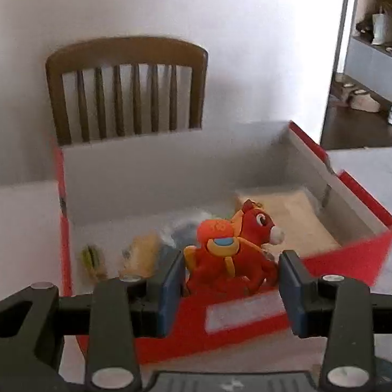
**Question:** Is pixel (332, 172) more distant from the camera than 30 centimetres? Yes or no?
**Answer:** Yes.

**Question:** As seen in the photo, which lies farther from the camera: the red toy horse keychain near (229, 251) or pixel (274, 0)?
**Answer:** pixel (274, 0)

**Question:** I wonder if pixel (354, 137) is further away from the camera than pixel (6, 136). Yes or no?
**Answer:** Yes.

**Question:** Pixel (220, 63) further away than pixel (336, 126)? Yes or no?
**Answer:** No.

**Question:** What's the depth to pixel (309, 116) (cm)? No need to be exact.
**Answer:** 140

**Question:** From the red toy horse keychain near (229, 251), how far is pixel (220, 63) (cm)? No need to be exact.
**Answer:** 111

